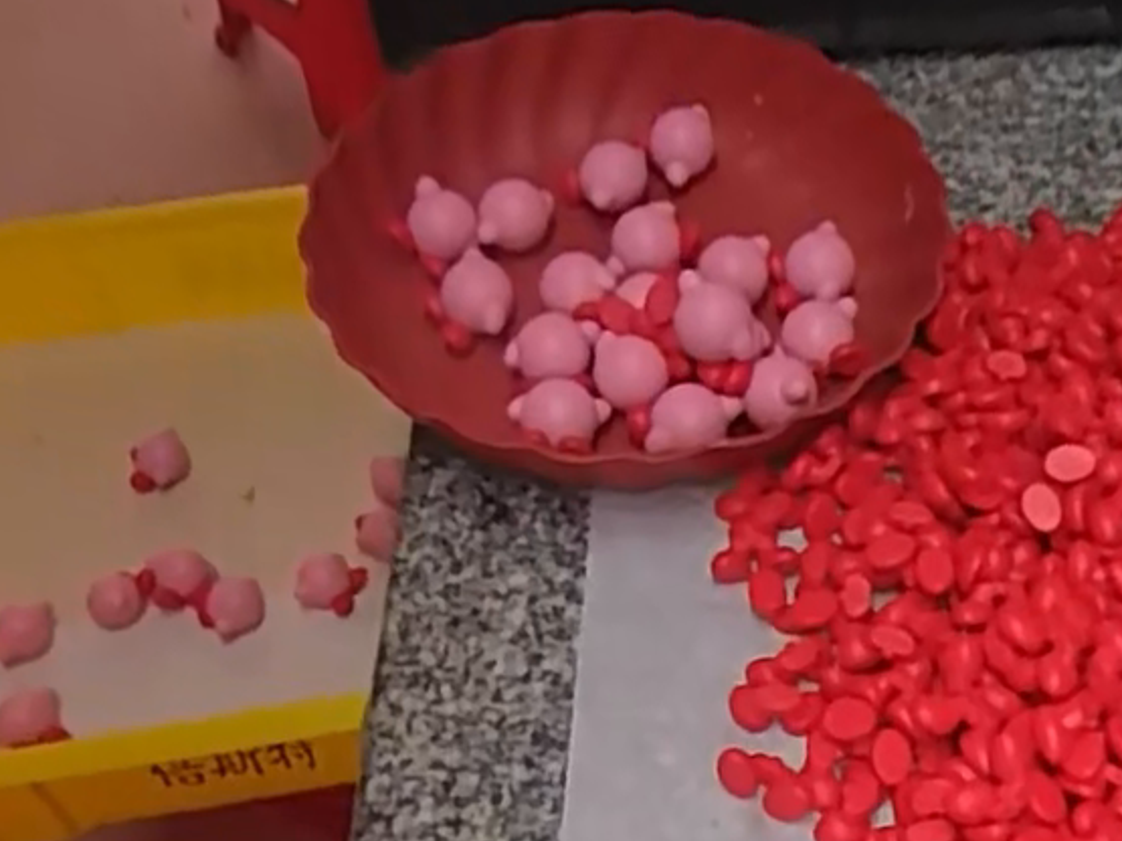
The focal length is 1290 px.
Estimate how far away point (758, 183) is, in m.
0.497
